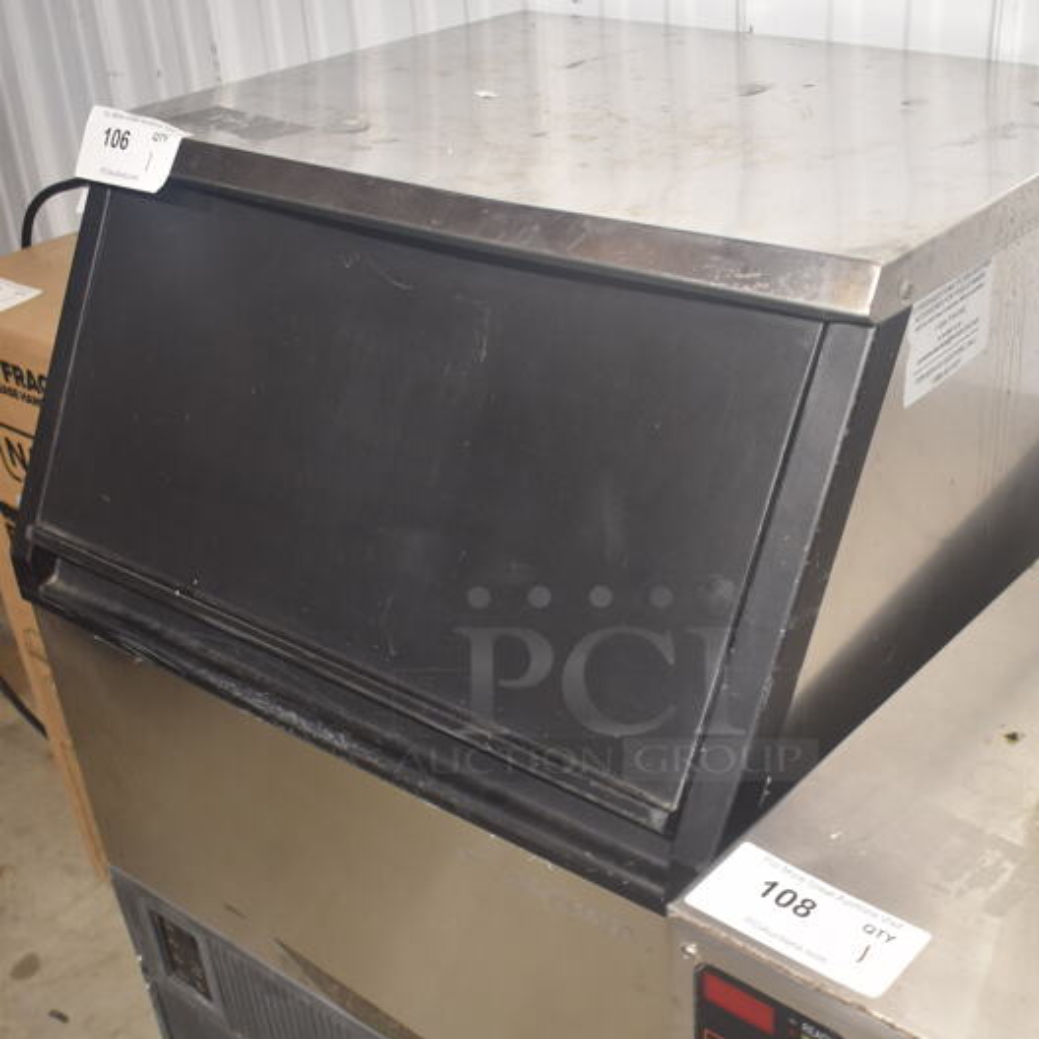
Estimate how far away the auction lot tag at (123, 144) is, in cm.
93.0
